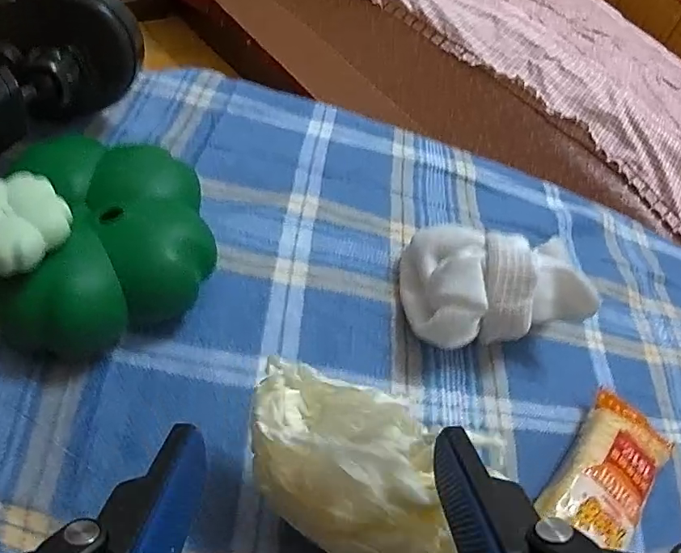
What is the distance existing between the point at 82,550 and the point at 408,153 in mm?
248

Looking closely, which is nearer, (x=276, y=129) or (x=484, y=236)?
(x=484, y=236)

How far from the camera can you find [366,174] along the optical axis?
0.246m

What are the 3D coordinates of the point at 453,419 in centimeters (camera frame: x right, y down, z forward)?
(4.1, 5.1, 17.2)

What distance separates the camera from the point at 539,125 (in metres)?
0.702

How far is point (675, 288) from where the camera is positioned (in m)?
0.287

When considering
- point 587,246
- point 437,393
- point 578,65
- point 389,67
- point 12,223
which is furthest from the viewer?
point 389,67

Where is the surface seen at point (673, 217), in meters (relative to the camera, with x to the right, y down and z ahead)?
(0.485, -0.093, 0.605)

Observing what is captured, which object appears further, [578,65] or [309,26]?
[309,26]

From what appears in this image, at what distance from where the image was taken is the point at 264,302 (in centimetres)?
17.9

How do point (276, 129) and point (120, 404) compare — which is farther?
point (276, 129)

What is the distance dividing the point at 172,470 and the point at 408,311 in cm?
11.6

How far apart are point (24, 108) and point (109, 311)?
0.322 ft

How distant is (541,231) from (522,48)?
2.145 ft

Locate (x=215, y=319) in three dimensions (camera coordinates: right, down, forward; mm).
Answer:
(-43, 15, 169)

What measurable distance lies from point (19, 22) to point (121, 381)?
0.529ft

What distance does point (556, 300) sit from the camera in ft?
0.620

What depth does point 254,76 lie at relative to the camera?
4.031 ft

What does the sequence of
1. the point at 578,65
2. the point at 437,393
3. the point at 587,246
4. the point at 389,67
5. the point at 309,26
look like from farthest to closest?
1. the point at 309,26
2. the point at 389,67
3. the point at 578,65
4. the point at 587,246
5. the point at 437,393

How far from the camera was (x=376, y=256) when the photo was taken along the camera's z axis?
212 mm

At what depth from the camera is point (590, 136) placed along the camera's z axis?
664 mm

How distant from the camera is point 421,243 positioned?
0.650 ft

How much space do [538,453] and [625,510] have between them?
43 mm
